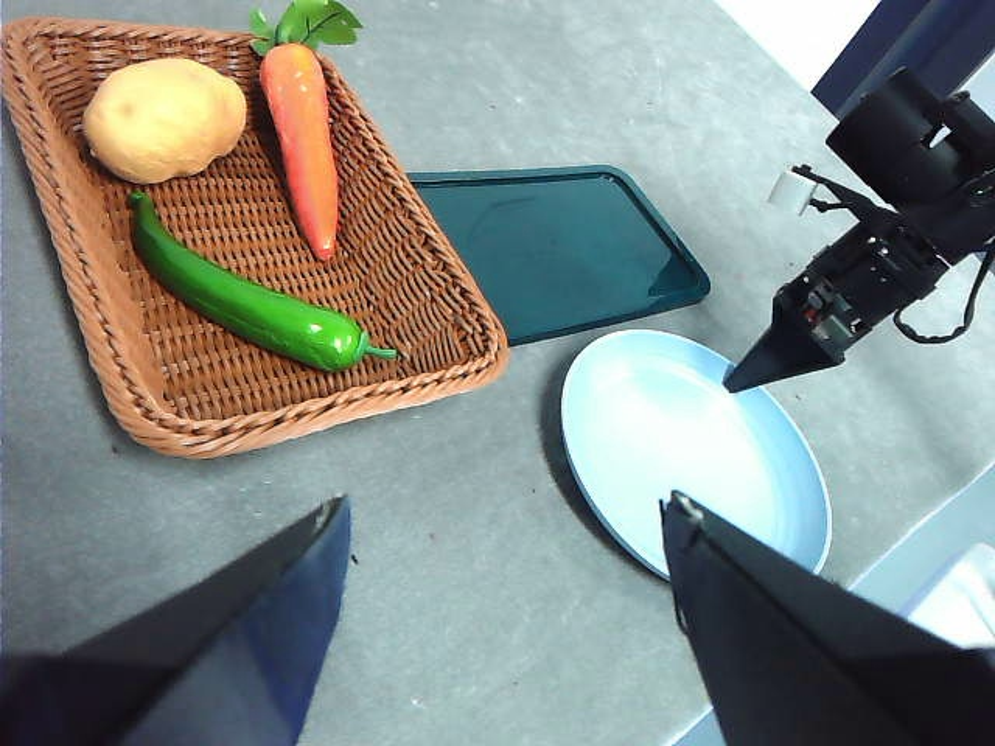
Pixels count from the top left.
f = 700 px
* **the potato real-world length:** 3.6 in
* **lens-to-dark green tray distance:** 22.1 in
* **camera proximity the glossy dark-green pepper vs the carrot:** the glossy dark-green pepper
* **camera proximity the wicker basket vs the blue plate:** the wicker basket
